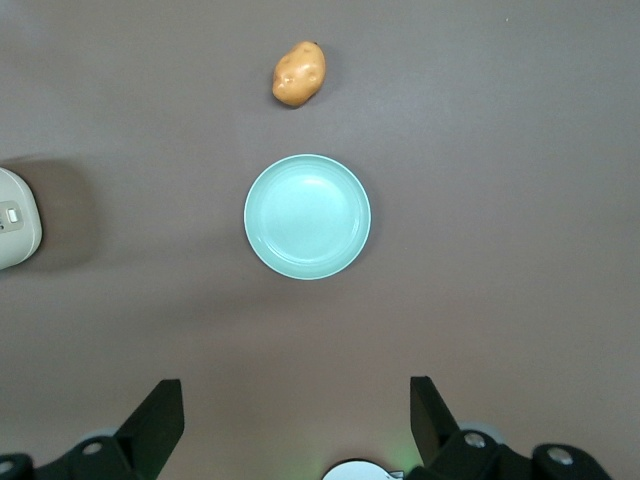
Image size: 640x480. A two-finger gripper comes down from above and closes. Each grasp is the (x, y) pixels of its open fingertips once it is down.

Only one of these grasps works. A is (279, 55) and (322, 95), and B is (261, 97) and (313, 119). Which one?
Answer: A

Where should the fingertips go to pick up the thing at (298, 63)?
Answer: [[280, 53], [318, 100]]

